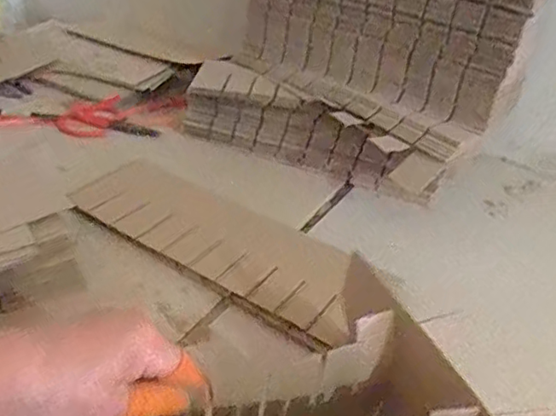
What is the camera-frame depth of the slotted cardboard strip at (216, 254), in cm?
62.8
